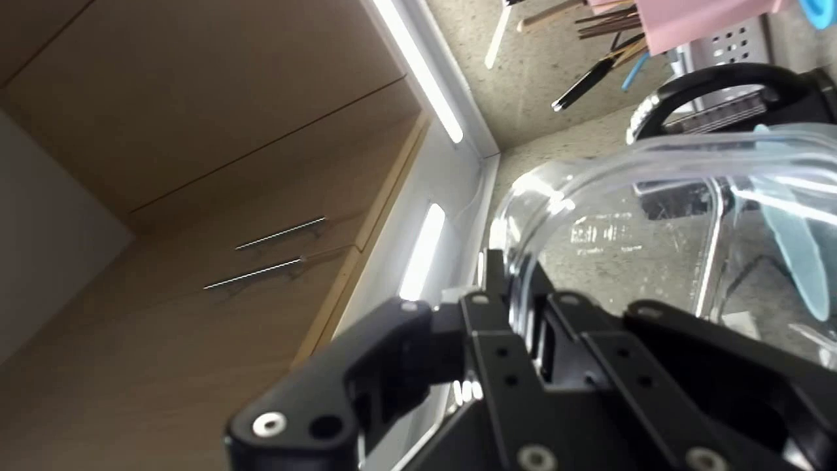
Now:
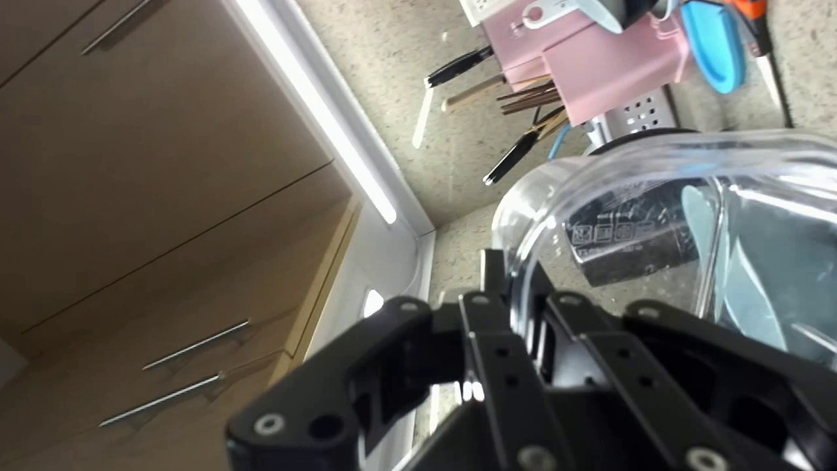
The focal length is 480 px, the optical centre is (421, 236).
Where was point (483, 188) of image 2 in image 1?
[552, 114]
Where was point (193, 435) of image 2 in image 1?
[279, 303]
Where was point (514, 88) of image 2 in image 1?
[595, 11]
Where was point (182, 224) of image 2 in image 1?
[266, 127]
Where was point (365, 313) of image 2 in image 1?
[425, 223]
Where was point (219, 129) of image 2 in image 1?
[303, 37]
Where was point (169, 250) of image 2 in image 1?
[254, 151]
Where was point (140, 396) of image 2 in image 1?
[233, 272]
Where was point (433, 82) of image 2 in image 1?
[511, 0]
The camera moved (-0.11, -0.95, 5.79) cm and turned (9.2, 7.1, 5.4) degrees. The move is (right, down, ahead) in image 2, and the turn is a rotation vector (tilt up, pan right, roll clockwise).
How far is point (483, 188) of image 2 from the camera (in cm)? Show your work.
In image 1: (552, 114)
Lens distortion: small
With the camera's turn undone = (552, 114) rotated by (-9.2, -7.1, -5.4) degrees = (479, 187)
Shift in x = 479 - 483 = -4 px, too small to triangulate
Depth by eye: about 118.9 cm
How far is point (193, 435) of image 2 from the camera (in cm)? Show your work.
In image 1: (279, 303)
Lens distortion: small
With the camera's turn undone = (279, 303) rotated by (-9.2, -7.1, -5.4) degrees = (216, 407)
Shift in y = 407 - 435 = -28 px
Pixels from centre = 407 - 236 = 171 px
Depth = (focal length * move down - pixels from centre * move ahead) / shift = (480 * (-0.95) - 171 * 5.79) / (-28) = (-456 - 990.09) / (-28) = -1446.09 / (-28) = 51.6 cm
